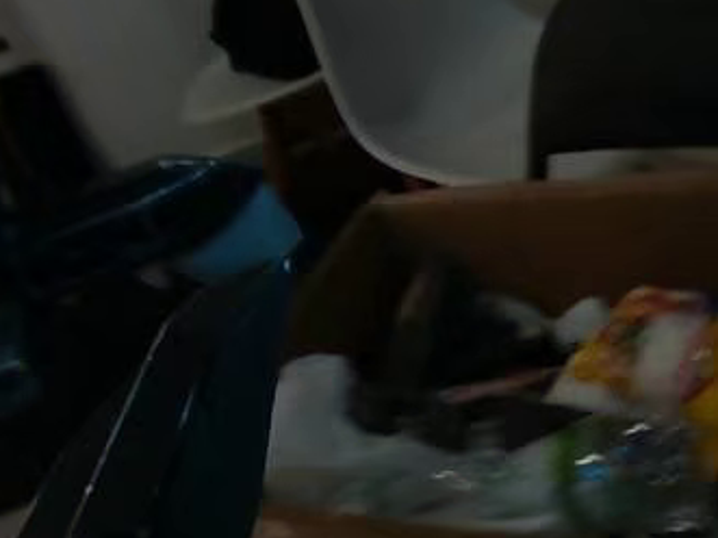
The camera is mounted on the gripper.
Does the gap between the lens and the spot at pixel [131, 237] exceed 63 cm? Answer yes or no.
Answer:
no
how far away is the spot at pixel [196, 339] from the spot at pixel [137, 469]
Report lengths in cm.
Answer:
They're about 1.5 cm apart.
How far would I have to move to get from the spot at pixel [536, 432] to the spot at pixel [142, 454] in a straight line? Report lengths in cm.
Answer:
roughly 42.1 cm
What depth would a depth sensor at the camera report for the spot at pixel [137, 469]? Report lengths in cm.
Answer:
The camera is 7.6 cm from the spot at pixel [137, 469].
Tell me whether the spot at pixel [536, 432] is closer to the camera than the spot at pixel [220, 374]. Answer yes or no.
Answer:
no
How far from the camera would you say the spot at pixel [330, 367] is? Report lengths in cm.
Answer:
It's about 55.4 cm away.
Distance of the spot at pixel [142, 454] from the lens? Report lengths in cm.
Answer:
7.7 cm.
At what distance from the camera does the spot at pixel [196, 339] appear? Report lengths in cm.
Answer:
The depth is 8.7 cm.
